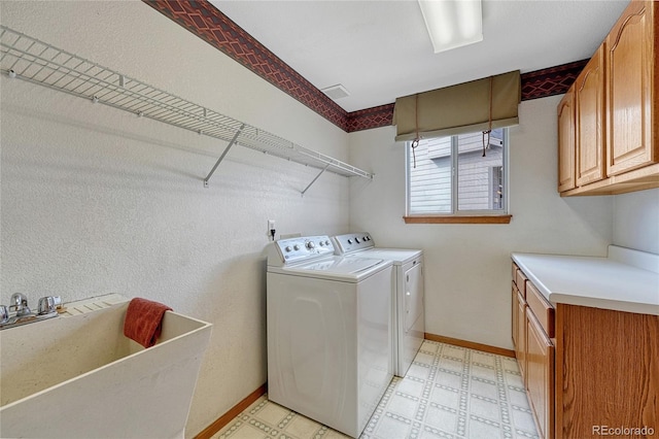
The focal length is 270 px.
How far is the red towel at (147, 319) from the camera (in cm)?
96.1
